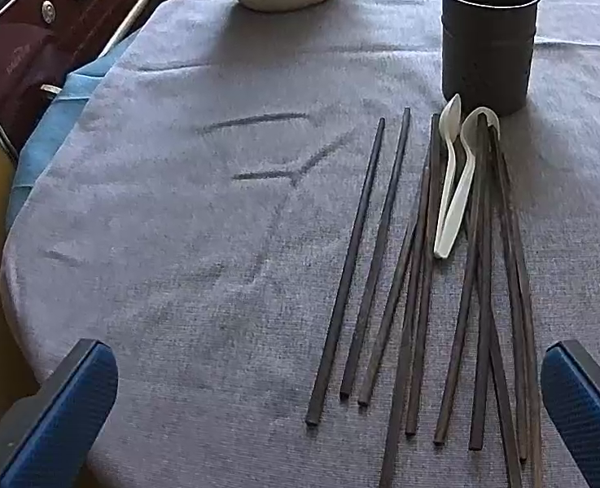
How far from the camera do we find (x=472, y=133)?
1.187 feet

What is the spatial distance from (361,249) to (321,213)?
4.2 cm

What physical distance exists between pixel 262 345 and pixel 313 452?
0.234 ft

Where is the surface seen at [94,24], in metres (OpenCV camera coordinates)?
(-0.297, -0.306, 0.621)

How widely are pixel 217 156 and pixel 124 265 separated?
119mm

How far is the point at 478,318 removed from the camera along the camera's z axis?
0.270 meters

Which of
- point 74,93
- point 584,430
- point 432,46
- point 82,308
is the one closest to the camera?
point 584,430

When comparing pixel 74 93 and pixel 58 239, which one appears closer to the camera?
pixel 58 239

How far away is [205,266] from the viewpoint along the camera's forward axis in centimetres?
32.8

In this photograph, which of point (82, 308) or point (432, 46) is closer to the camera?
point (82, 308)

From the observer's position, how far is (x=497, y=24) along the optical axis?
310 millimetres

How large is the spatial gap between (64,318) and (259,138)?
0.208 m

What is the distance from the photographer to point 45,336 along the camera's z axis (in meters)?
0.311

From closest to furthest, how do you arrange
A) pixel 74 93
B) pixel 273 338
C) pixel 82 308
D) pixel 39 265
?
1. pixel 273 338
2. pixel 82 308
3. pixel 39 265
4. pixel 74 93

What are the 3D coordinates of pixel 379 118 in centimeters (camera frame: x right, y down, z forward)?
(6.5, -10.2, 39.5)

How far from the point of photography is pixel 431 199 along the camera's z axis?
0.331m

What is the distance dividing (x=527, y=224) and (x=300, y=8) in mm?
393

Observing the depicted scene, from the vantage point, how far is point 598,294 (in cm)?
26.2

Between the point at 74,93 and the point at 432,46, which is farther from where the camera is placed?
the point at 74,93

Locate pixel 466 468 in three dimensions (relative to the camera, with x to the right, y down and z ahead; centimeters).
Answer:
(8.0, 11.2, 22.1)

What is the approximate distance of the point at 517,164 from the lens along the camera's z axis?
0.338 m

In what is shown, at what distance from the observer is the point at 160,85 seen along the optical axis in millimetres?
486

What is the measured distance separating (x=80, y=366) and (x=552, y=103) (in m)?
0.408
